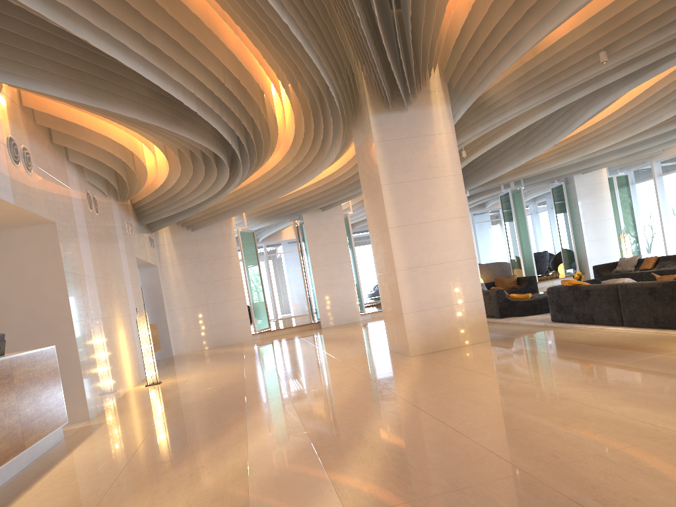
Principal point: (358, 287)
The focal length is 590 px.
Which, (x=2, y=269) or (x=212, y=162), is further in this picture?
(x=212, y=162)

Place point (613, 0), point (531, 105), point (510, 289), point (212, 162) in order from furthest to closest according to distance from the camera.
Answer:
point (510, 289)
point (212, 162)
point (531, 105)
point (613, 0)

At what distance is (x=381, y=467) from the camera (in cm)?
370

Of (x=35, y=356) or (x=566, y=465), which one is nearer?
(x=566, y=465)

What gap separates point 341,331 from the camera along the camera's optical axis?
15.4 m

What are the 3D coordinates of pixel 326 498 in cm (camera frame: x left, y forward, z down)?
(18, 331, 120)

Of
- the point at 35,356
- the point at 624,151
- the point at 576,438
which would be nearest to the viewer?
the point at 576,438

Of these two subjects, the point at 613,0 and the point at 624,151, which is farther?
the point at 624,151

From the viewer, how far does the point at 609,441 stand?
345 centimetres

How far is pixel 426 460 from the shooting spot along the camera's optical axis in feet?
12.1

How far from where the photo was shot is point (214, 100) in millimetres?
7375

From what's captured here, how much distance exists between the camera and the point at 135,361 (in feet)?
36.7

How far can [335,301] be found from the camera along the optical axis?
58.8 feet

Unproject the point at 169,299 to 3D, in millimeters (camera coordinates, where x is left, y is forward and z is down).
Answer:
(5548, 17251, 356)

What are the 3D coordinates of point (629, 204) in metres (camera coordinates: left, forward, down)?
(-9.50, 20.52, -2.91)

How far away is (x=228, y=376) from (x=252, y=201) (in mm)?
6250

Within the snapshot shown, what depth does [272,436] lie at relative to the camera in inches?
197

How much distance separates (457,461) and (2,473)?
3.92 m

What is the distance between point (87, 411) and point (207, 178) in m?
5.73

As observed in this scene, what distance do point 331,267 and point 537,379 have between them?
41.8ft

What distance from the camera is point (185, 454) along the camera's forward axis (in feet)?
16.1

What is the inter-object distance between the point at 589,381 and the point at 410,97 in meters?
5.13

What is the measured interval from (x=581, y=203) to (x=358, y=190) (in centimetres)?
868
